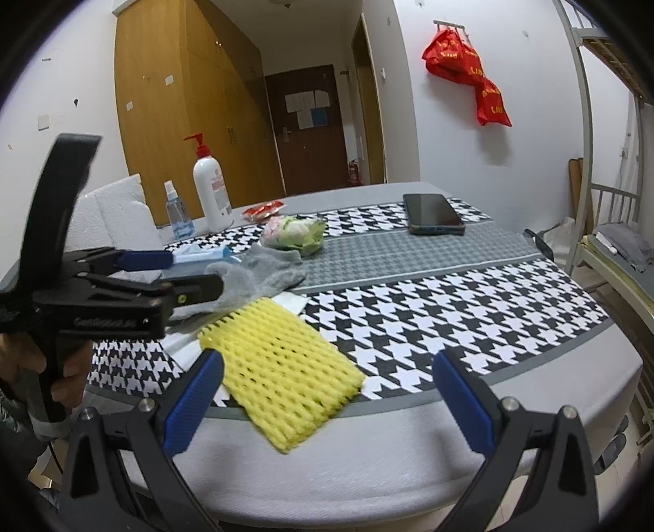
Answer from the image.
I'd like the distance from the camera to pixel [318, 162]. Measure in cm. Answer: About 361 centimeters.
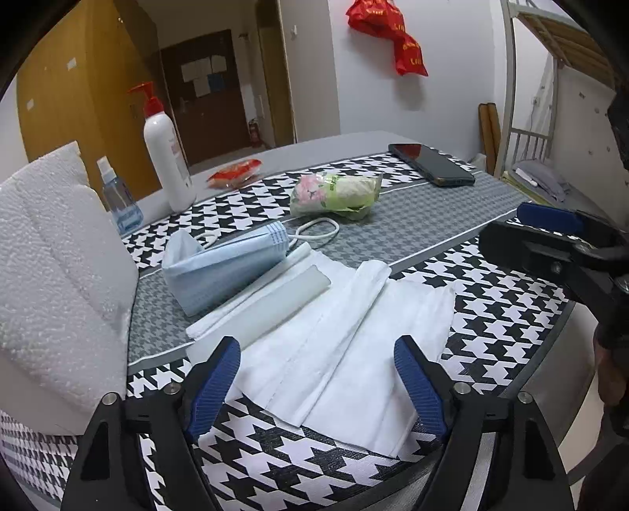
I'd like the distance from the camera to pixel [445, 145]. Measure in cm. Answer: About 148 centimeters.
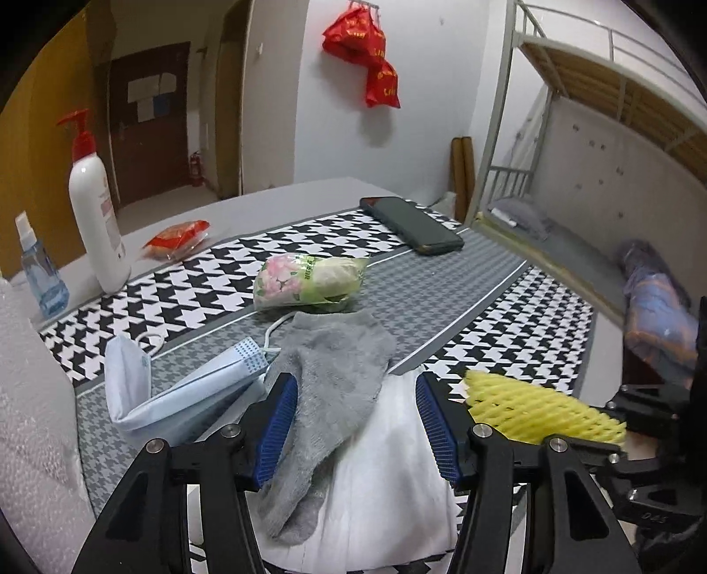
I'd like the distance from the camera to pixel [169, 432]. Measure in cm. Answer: About 10 centimeters.
